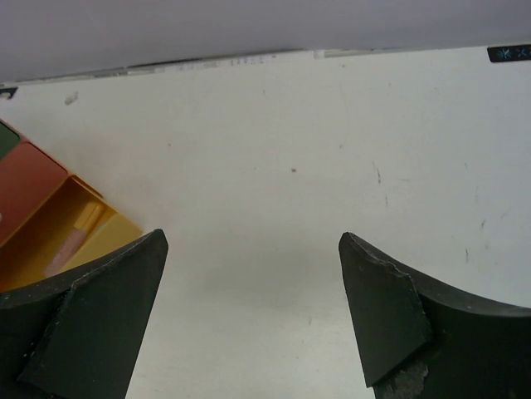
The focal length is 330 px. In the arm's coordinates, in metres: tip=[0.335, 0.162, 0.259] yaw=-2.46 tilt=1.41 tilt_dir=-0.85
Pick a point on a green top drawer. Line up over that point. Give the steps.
Green top drawer: pixel (10, 139)
Going straight down, the gripper lands at: (307, 326)
Offset right in the image ≈ -0.293 m
Offset up in the image ≈ 0.171 m
Image right, in the arm's axes = (cos(yaw), sin(yaw)) = (cos(-2.46), sin(-2.46)) = (-0.777, -0.630)
Image up, in the arm's axes = (-sin(yaw), cos(yaw)) = (0.630, -0.777)
Move = offset right × image right + offset up × image up = -0.293 × (-0.777, -0.630) + 0.171 × (0.630, -0.777) = (0.335, 0.052) m
Goal = tip + move = (0.335, 0.162) + (0.335, 0.052) = (0.670, 0.214) m
Length of the move = √(0.335² + 0.052²) = 0.339 m
Already lined up (within 0.02 m)? 0.339 ≥ 0.02, so no
